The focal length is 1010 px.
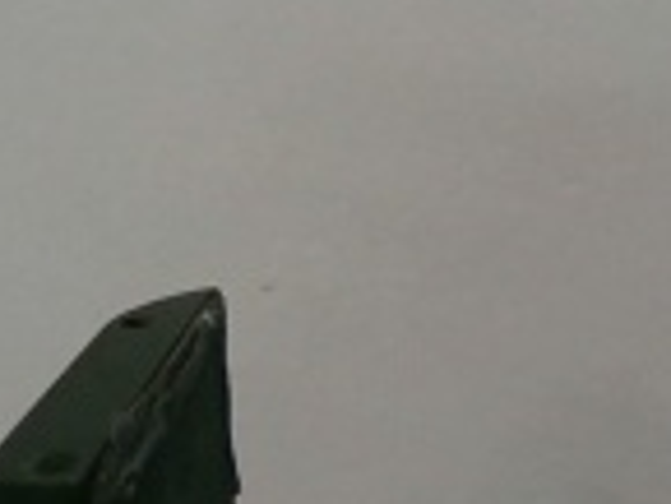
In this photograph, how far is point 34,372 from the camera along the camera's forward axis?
0.165 metres

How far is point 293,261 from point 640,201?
57mm

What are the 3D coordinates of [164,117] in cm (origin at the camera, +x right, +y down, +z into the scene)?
(-3.1, -2.4, 19.0)

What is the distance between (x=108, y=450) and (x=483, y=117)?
12.0 centimetres

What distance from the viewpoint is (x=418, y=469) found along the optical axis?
0.143m

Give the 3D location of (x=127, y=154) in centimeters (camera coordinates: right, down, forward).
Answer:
(-3.7, -1.7, 18.7)

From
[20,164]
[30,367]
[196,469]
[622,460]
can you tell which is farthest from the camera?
[20,164]

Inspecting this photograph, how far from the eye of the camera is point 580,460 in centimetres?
13.8

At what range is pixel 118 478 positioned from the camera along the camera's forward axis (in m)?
0.068

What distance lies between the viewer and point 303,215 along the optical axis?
171mm

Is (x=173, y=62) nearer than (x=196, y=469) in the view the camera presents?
No

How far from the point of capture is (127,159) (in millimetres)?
186

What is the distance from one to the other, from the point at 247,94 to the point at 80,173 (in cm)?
3.3

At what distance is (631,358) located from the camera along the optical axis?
145mm

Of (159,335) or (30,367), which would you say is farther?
(30,367)

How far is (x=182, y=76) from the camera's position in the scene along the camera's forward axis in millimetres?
195

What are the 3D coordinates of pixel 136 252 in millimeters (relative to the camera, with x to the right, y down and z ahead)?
(-33, 0, 174)

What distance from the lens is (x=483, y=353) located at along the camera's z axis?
0.151 m

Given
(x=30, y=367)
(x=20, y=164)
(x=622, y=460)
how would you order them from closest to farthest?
(x=622, y=460), (x=30, y=367), (x=20, y=164)

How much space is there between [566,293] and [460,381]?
0.022m

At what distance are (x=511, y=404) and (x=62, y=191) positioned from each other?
0.295ft

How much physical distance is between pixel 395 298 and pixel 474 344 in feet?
0.050

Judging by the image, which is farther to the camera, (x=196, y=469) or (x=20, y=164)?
(x=20, y=164)
